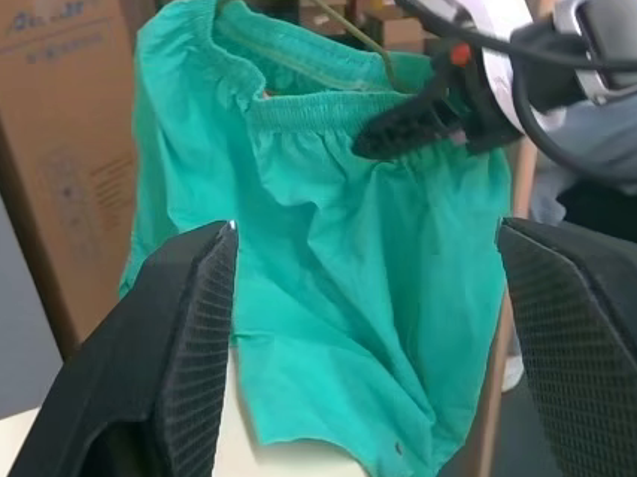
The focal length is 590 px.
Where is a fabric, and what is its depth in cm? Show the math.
Pixel: (370, 276)
Opposite edges: (241, 389), (374, 55)
Size in the image = sqrt((374 - 241)^2 + (389 - 55)^2) = 360 px
Actual size: about 21.6 cm
Depth = focal length * actual size / size in the image = 590 * 21.6 / 360 = 35.4 cm
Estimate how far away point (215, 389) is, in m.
0.084
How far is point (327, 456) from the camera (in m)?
0.324
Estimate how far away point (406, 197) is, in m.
0.363
